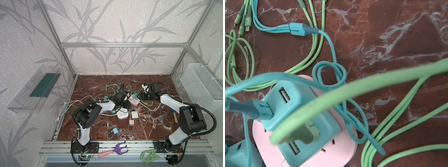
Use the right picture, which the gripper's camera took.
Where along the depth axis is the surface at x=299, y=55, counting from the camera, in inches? about 8.1in
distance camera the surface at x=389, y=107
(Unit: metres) about 0.174m
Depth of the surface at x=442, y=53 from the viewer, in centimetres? about 17.4cm
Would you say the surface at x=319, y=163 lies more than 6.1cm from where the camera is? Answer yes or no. yes
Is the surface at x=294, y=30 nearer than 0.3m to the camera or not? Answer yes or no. yes
